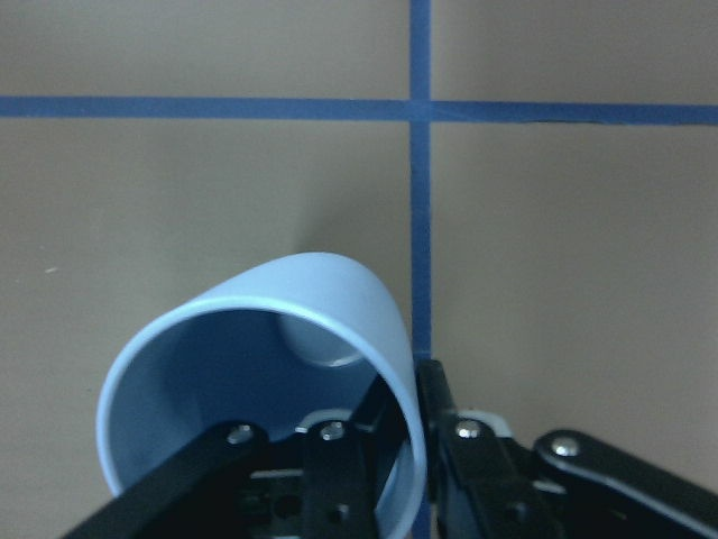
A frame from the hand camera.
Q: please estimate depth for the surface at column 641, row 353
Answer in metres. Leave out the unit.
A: 0.265
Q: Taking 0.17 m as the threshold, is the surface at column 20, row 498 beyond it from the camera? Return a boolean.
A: True
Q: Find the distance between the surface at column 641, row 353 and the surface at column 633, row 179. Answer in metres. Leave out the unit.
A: 0.087
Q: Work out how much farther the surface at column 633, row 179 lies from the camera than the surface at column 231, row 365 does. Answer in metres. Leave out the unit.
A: 0.065
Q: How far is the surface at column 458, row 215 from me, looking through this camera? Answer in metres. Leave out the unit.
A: 0.257
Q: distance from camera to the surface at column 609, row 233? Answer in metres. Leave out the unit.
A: 0.259
